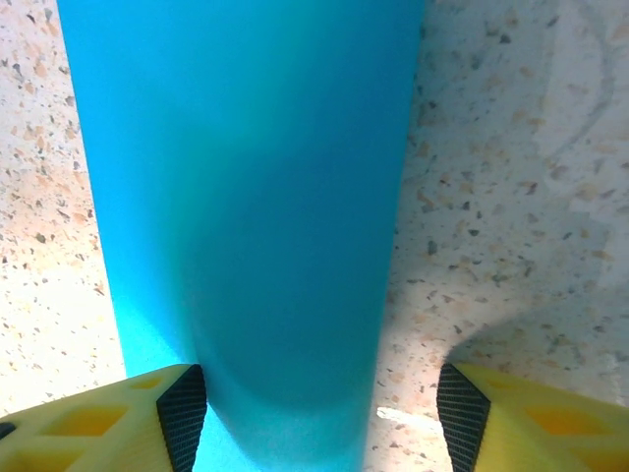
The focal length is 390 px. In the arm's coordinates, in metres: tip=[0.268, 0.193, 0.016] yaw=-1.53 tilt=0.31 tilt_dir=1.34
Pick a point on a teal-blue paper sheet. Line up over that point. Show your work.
Teal-blue paper sheet: at (246, 122)
Going straight down, the gripper lands at: (322, 380)
Offset right in the image ≈ -0.014 m
Offset up in the image ≈ 0.061 m
Image right, in the arm's axes = (cos(yaw), sin(yaw)) = (cos(-1.53), sin(-1.53)) = (0.041, -0.999)
Image up, in the arm's axes = (-sin(yaw), cos(yaw)) = (0.999, 0.041)
Move = offset right · image right + offset up · image up = -0.014 · (0.041, -0.999) + 0.061 · (0.999, 0.041) = (0.060, 0.016) m
Target = tip + move = (0.268, 0.193) + (0.060, 0.016) = (0.328, 0.209) m
Length of the move = √(0.060² + 0.016²) = 0.062 m
Lined up before moving (within 0.02 m)? 0.062 ≥ 0.02, so no
